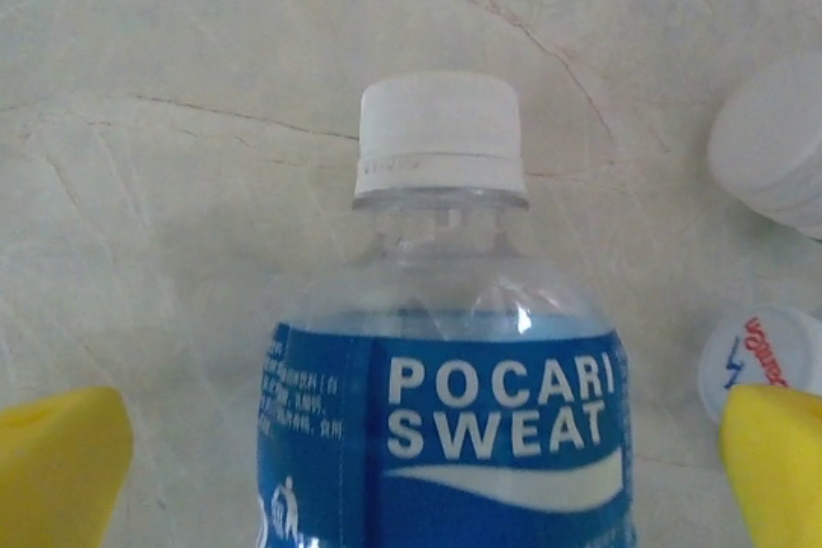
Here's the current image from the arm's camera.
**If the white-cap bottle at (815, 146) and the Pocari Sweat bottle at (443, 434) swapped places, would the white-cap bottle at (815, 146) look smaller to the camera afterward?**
no

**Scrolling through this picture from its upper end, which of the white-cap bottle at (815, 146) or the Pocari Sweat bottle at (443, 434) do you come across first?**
the white-cap bottle

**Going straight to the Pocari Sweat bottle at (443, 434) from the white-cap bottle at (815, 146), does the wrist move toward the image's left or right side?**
left

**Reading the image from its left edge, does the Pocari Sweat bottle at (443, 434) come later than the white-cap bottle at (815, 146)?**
no

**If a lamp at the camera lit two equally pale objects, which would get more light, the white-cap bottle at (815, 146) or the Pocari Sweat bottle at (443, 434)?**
the Pocari Sweat bottle

